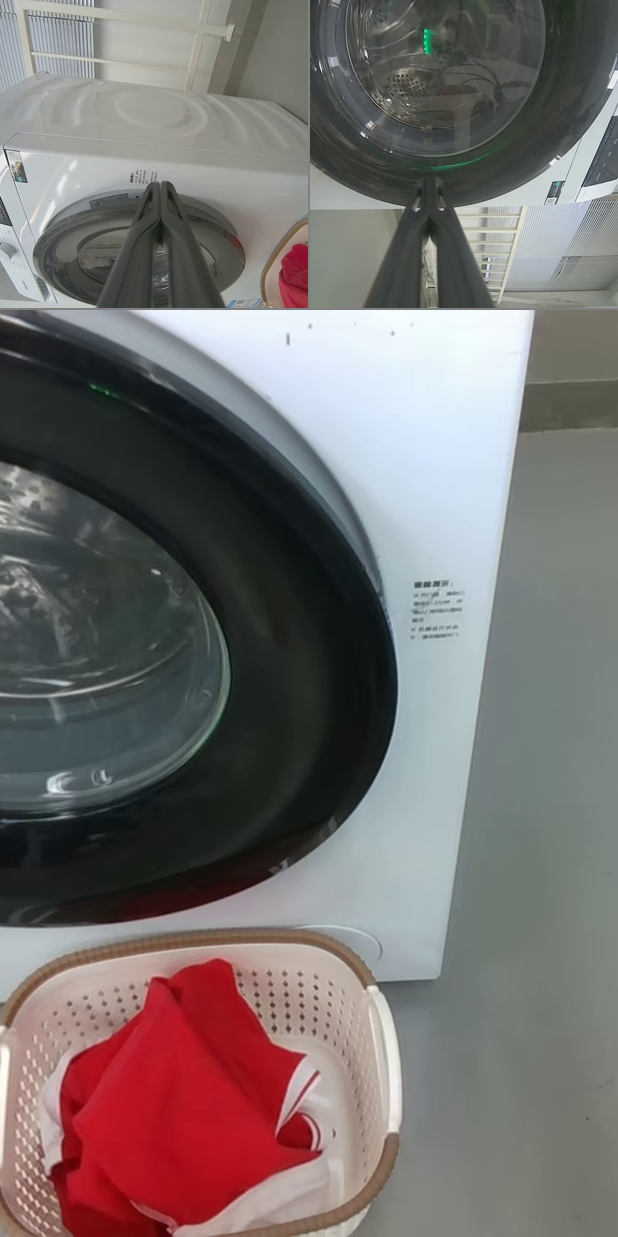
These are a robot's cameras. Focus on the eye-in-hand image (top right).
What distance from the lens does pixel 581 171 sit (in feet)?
1.479

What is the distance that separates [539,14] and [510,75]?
8.2 cm

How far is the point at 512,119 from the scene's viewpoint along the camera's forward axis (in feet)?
1.180

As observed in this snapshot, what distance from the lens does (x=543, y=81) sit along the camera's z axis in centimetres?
31.6

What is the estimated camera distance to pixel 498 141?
370mm

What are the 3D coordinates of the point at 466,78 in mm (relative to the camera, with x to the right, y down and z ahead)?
(2, -121, 344)

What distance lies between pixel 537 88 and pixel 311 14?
0.319 meters

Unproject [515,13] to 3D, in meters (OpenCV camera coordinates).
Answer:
(0.068, -0.186, 0.295)

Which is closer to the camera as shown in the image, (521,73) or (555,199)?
(521,73)

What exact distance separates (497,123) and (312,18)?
0.304 metres

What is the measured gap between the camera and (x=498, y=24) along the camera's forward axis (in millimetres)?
307

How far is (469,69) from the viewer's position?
1.109 ft

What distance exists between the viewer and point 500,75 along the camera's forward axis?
339 millimetres

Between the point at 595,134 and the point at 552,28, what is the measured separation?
0.215 m

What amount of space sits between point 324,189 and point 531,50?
0.441m

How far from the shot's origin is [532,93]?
0.332 meters

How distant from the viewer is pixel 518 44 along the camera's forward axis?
1.028ft

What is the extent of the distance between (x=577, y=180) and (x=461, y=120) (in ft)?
0.897

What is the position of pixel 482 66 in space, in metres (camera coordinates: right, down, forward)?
(0.028, -0.134, 0.336)
